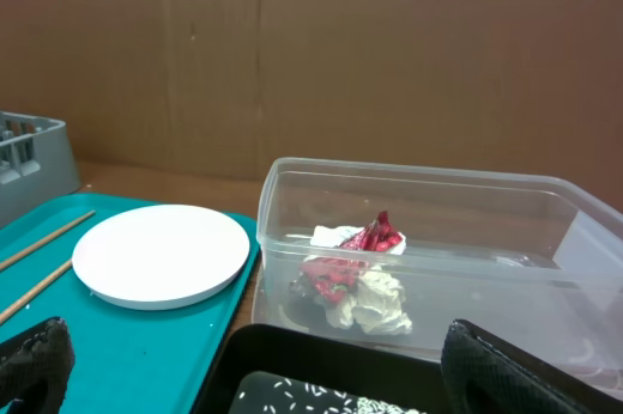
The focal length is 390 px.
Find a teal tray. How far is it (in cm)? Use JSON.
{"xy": [145, 349], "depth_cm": 31.9}
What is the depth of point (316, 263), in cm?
29.2
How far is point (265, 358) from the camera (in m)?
0.298
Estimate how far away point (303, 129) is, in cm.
59.5
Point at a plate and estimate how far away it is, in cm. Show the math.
Position in the image: (161, 254)
Edges: (73, 257), (247, 257)
Size in the image = 247 - 73 = 174 px
Actual size ≈ 17.9 cm
Depth = focal length × actual size / size in the image = 390 × 17.9 / 174 = 40.1 cm
